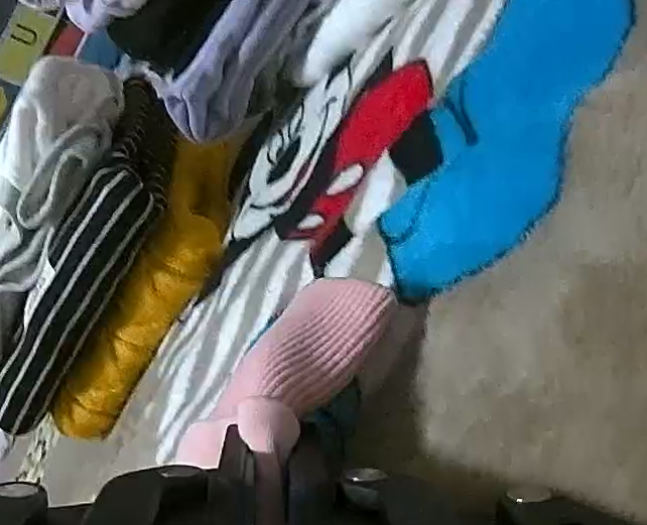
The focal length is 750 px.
which one closer to camera, point column 250, row 178 or point column 491, row 255?
Answer:
point column 491, row 255
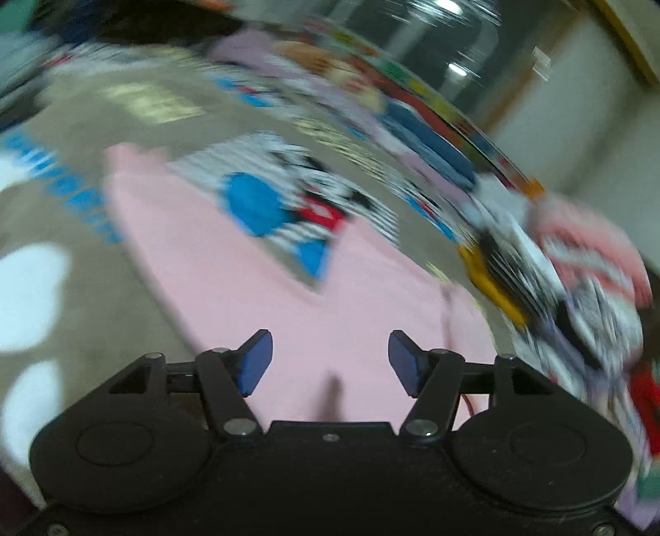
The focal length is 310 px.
which one closer to camera, point column 300, row 111 or point column 88, row 257?
Answer:
point column 88, row 257
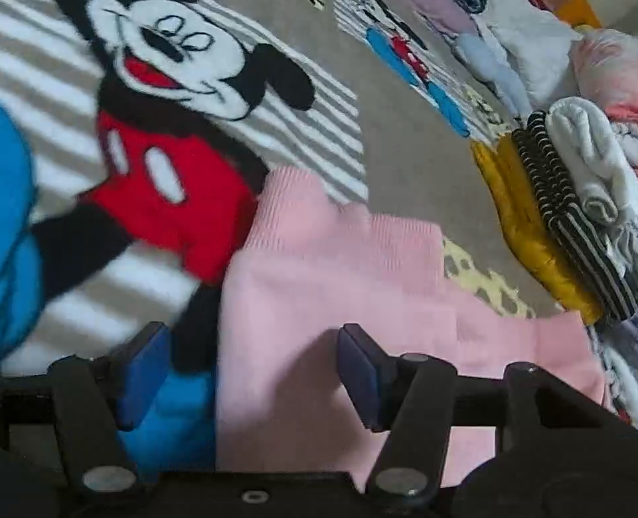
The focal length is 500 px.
which one closer to camera, point column 442, row 53 or point column 387, row 371?
Answer:
point column 387, row 371
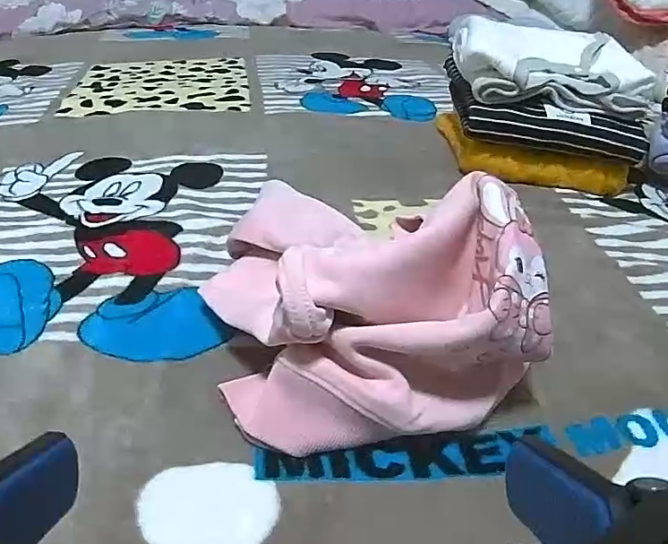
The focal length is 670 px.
which one closer to camera, point column 601, row 328 or point column 637, row 494?
Answer:
point column 637, row 494
